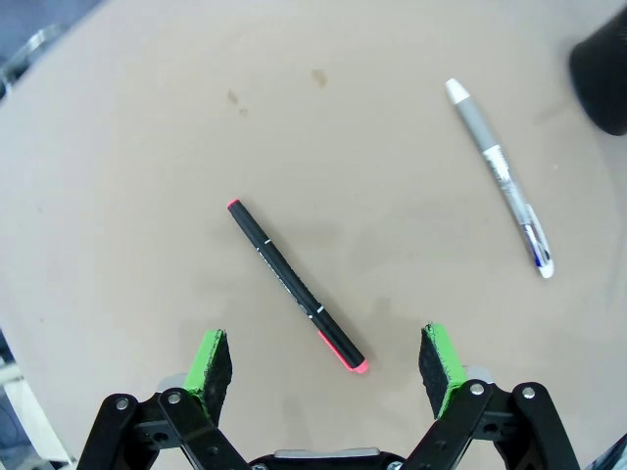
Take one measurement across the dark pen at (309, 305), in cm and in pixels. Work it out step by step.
Real span ≈ 13.2 cm
Edge pixels: (229, 204), (362, 372)
Span in the image = √((362 − 229)² + (372 − 204)²) = 214 px
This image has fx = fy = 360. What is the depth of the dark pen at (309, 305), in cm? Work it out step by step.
Depth = focal length × real span ÷ span in the image = 360 × 13.2 ÷ 214 = 22.2 cm
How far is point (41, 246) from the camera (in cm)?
23.5
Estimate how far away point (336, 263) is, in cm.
21.5
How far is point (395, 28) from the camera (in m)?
0.207
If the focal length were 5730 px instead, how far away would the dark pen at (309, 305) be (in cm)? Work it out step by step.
Depth = focal length × real span ÷ span in the image = 5730 × 13.2 ÷ 214 = 353.4 cm
